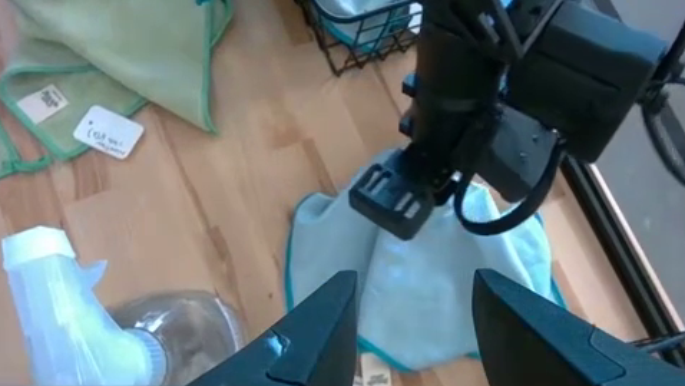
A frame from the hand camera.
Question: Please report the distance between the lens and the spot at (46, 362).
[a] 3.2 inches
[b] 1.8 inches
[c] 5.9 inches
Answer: c

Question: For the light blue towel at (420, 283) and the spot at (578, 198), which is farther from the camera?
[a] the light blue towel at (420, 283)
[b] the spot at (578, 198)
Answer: b

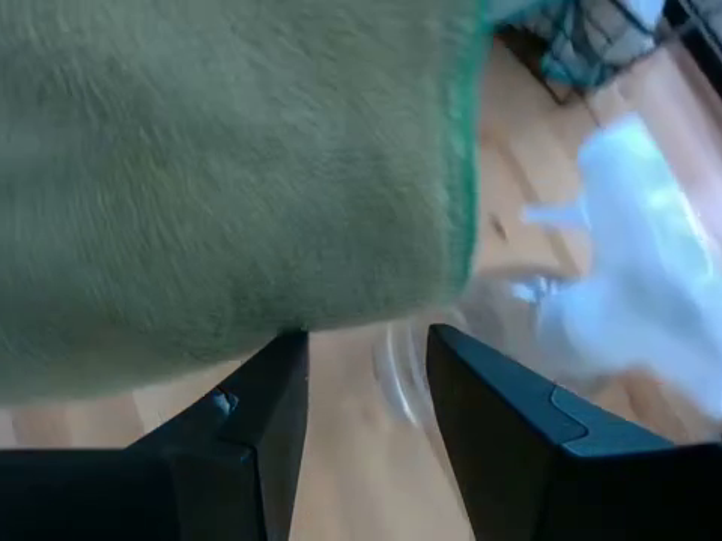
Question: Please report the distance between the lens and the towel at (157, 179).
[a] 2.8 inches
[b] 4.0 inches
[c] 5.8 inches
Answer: b

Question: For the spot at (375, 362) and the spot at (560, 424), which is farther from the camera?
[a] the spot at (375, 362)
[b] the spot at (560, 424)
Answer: a

